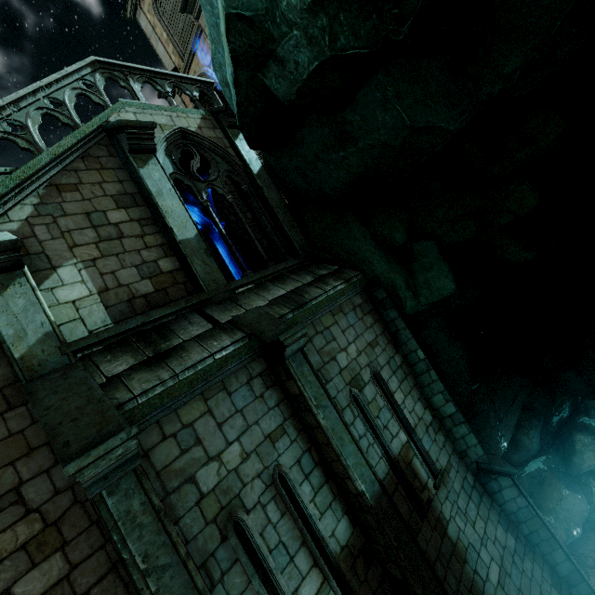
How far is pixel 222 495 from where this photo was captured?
4.46 metres

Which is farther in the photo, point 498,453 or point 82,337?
point 498,453

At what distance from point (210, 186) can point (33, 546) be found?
7636 millimetres

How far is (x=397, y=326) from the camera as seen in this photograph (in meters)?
8.38

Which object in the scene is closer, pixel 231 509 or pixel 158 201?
pixel 231 509

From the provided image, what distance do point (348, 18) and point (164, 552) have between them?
22.4 feet

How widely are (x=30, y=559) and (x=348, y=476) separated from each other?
14.9 ft

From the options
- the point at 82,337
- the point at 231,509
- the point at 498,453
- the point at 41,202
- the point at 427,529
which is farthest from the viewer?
the point at 498,453

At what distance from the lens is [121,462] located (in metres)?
3.32

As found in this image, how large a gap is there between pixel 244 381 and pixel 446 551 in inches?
235

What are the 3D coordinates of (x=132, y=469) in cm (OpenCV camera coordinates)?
(-193, 201, 349)

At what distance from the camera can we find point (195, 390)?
475 cm

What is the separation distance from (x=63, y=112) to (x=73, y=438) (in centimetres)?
678

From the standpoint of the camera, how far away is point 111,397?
13.3 feet

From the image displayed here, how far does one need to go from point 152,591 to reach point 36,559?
1.93m

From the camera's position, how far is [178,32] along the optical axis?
15305 mm

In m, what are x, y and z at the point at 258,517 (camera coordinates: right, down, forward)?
(-0.60, 3.42, 4.63)

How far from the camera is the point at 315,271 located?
318 inches

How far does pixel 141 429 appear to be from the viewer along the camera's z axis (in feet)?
13.7

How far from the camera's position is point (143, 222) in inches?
257

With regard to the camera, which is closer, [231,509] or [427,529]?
[231,509]

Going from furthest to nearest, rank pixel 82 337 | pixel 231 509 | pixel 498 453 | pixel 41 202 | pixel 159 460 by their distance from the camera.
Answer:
pixel 498 453
pixel 41 202
pixel 82 337
pixel 231 509
pixel 159 460

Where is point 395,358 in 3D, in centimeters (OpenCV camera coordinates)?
(268, 166, 813)
